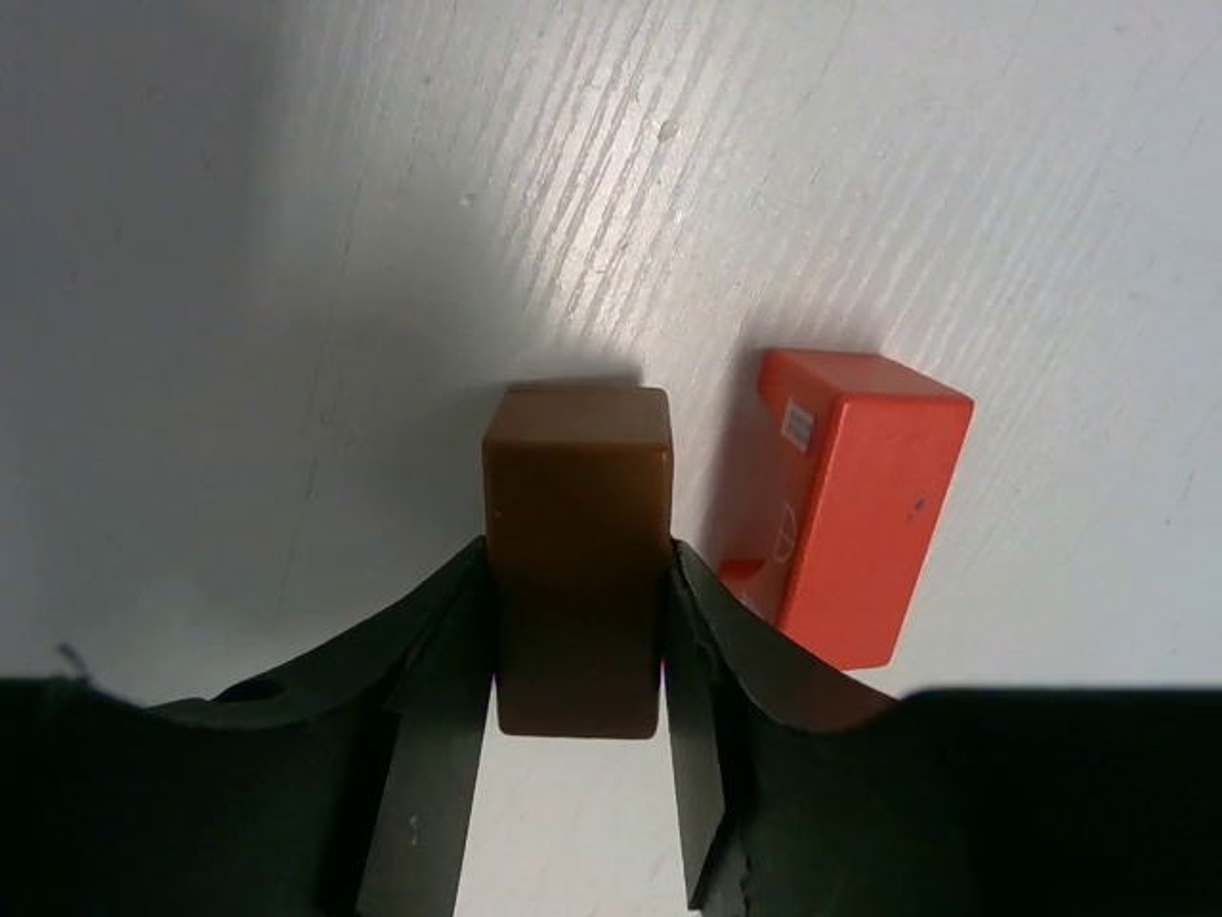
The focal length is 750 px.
Q: To bring the brown oblong block near [579, 457] to the red-orange block near [871, 430], is the motion to the right or to the left in the image? Return JSON.
A: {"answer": "right"}
Q: width of the brown oblong block near [579, 457] less than 2 centimeters? Return JSON.
A: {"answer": false}
